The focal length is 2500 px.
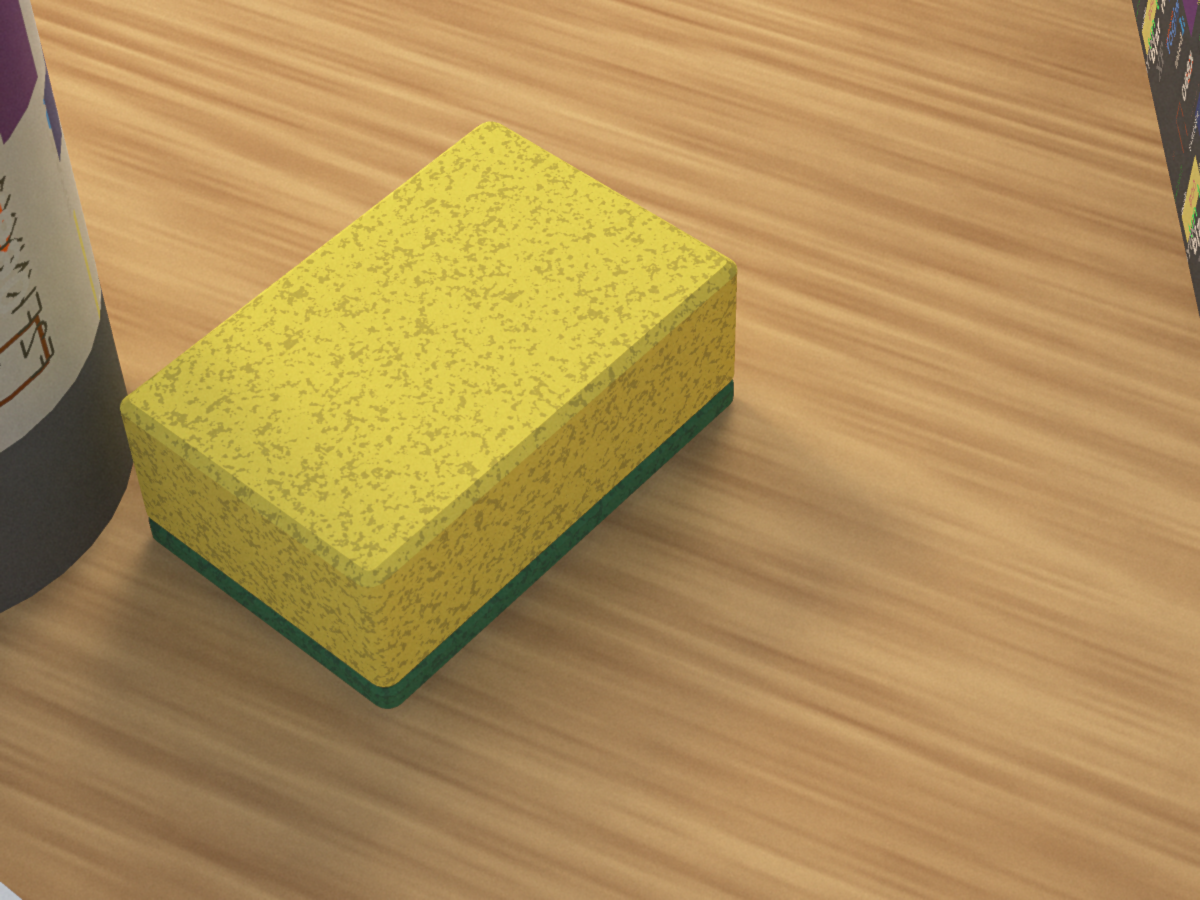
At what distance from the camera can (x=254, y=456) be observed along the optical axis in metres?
0.44

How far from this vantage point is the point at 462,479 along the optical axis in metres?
0.44

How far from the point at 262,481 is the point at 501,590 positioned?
52mm

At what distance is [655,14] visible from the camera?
0.58 m

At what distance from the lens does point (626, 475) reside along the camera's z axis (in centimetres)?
48.2

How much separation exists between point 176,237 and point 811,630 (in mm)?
168

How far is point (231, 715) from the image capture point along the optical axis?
0.46 meters

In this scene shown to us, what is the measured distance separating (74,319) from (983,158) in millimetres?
206

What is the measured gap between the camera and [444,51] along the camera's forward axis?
57.3 cm

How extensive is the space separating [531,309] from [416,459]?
41 millimetres

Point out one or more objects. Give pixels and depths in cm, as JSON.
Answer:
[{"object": "sponge", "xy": [435, 407], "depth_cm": 45.0}]

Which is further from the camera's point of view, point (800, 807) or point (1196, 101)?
point (1196, 101)

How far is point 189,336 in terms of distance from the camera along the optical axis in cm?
51.6

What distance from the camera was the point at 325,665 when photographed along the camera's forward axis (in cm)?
46.0

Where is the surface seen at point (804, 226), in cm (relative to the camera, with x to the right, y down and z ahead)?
(4.4, -4.8, 53.3)

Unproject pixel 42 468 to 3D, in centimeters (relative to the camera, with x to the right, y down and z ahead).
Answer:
(-10.2, 0.3, 45.6)

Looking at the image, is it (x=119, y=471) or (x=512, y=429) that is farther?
(x=119, y=471)

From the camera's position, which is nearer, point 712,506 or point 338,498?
point 338,498
